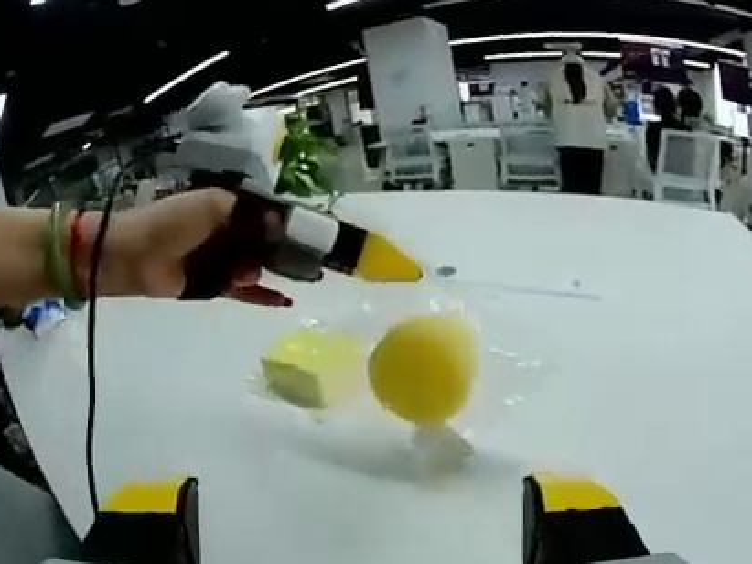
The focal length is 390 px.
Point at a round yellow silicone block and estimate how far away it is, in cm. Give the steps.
Pixel: (423, 365)
Opposite edges: (368, 369), (476, 369)
Size in the image = 476 - 368 = 108 px
Real size ≈ 7.6 cm
Distance from the camera = focal length · real size / size in the image = 390 · 7.6 / 108 = 27.4 cm
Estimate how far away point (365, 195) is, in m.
1.290
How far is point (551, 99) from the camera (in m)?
2.205
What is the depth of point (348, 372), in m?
0.406
